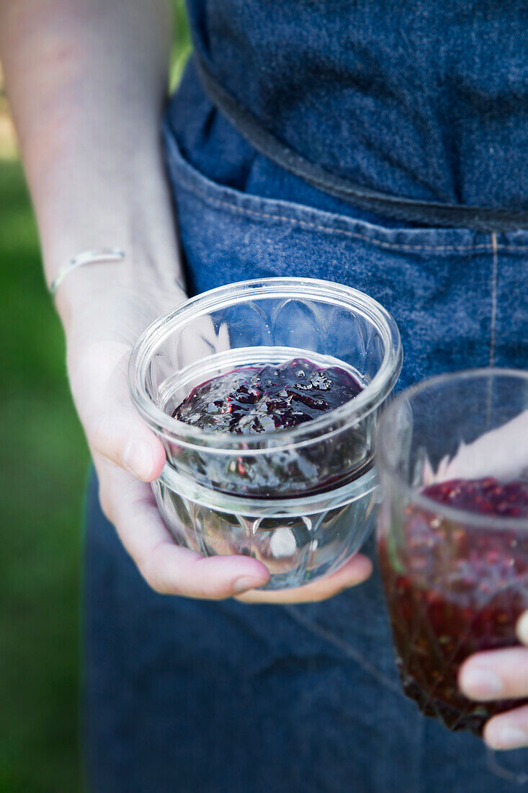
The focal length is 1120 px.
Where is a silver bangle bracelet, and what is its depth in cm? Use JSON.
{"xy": [86, 260], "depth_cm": 49.8}
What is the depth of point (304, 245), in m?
0.440
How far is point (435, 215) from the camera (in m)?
0.423
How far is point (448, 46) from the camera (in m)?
0.403
